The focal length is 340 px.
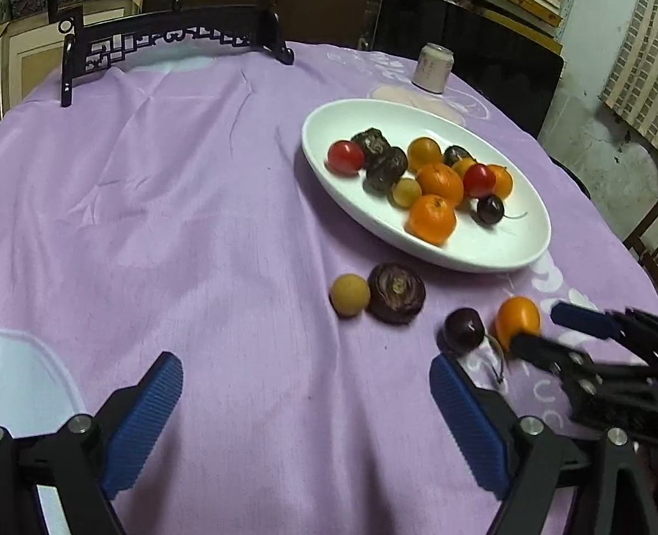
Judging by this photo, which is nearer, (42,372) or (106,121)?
(42,372)

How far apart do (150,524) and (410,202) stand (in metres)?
0.277

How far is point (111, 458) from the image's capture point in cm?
5.8

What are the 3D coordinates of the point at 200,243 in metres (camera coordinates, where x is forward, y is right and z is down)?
(0.214, -0.085, -0.016)

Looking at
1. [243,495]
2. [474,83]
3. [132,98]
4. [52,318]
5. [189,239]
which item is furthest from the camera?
[474,83]

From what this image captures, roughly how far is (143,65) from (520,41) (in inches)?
56.91

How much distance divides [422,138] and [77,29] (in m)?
0.500

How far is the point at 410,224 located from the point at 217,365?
17.1cm

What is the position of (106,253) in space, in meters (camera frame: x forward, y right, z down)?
(0.191, -0.147, -0.009)

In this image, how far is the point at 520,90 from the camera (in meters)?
1.230

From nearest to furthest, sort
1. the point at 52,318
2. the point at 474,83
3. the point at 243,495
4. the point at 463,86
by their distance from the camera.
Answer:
the point at 243,495 < the point at 52,318 < the point at 463,86 < the point at 474,83

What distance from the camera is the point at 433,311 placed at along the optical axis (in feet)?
0.738

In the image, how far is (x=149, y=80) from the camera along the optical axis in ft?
1.281

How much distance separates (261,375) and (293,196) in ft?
0.488

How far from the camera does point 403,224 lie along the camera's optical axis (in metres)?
0.267

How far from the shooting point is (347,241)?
249mm

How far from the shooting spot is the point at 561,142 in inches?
53.22

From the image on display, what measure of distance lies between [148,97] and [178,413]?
1.254ft

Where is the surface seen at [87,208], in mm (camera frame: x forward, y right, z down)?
(212, -185, -45)

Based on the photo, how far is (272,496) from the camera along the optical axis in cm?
12.8

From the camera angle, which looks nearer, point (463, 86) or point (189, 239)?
point (189, 239)

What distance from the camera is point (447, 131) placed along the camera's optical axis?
0.380 meters

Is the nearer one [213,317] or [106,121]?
[213,317]
